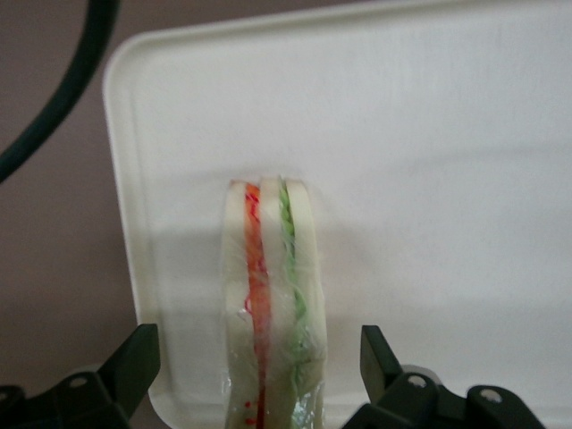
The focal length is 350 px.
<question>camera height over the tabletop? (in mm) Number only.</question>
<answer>215</answer>
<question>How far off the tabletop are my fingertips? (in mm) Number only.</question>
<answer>65</answer>
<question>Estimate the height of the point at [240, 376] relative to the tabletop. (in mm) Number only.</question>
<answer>62</answer>
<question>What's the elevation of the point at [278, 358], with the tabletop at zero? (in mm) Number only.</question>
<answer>61</answer>
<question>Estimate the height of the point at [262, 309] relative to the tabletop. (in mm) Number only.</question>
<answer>58</answer>
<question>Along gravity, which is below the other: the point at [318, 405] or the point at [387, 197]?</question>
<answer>point at [387, 197]</answer>
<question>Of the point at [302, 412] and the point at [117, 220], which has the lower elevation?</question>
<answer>point at [117, 220]</answer>
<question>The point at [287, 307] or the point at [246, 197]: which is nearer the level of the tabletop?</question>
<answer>point at [246, 197]</answer>
